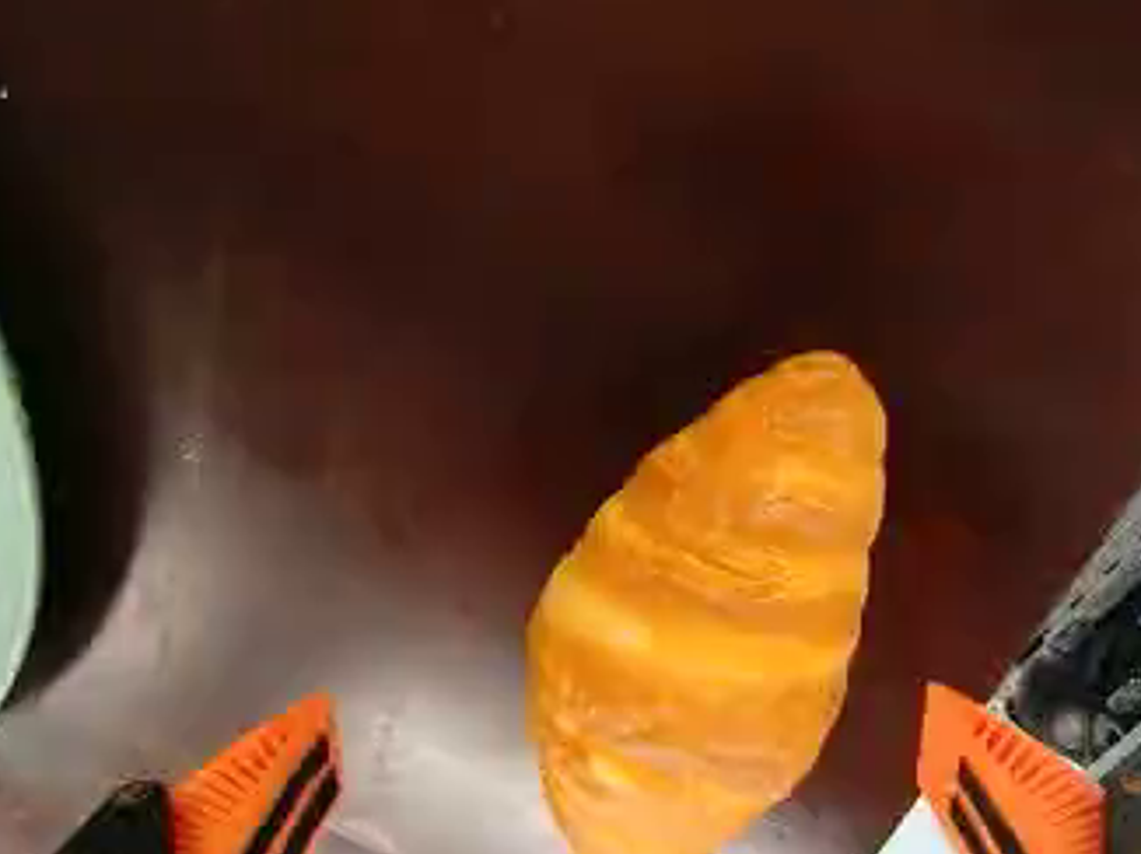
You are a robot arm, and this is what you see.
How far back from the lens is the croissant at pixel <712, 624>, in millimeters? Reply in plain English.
Looking through the camera, the croissant at pixel <712, 624> is about 159 millimeters away.
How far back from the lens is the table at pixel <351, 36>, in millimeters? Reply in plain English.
Looking through the camera, the table at pixel <351, 36> is about 167 millimeters away.
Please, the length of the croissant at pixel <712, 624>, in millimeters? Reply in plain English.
The longest measurement of the croissant at pixel <712, 624> is around 109 millimeters.
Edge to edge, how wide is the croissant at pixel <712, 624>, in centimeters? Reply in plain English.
Measured across, the croissant at pixel <712, 624> comes to 6.5 centimeters.
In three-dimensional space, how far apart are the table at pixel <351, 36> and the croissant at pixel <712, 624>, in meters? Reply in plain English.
Measured in 3D, the distance from the table at pixel <351, 36> to the croissant at pixel <712, 624> is 0.137 meters.
